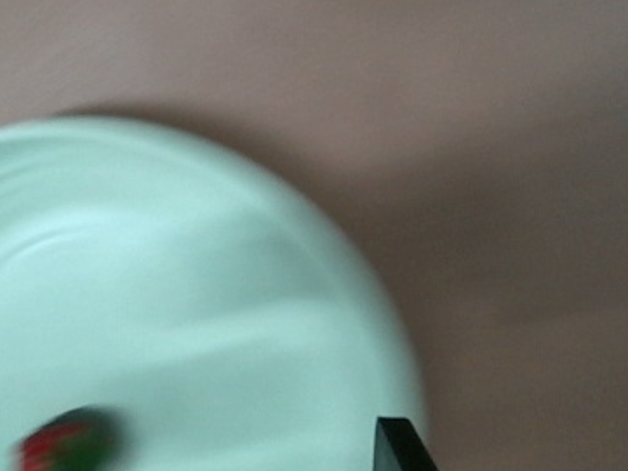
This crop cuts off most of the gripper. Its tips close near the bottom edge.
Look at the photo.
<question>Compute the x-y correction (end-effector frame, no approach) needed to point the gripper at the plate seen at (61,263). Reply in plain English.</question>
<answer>Centering the claw on the plate means moving it 4.2 cm left and 3.6 cm up.</answer>
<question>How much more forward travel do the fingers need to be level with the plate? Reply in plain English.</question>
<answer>Projected onto the approach axis, the distance from the fingertips to the plate comes to 6.3 cm.</answer>
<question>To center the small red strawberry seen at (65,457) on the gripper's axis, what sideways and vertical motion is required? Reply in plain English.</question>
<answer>Relative to where the gripper currently aims, the small red strawberry seen at (65,457) lies 4.4 cm left and 3.4 cm down.</answer>
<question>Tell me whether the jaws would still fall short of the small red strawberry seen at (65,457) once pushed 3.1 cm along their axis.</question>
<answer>Yes.</answer>
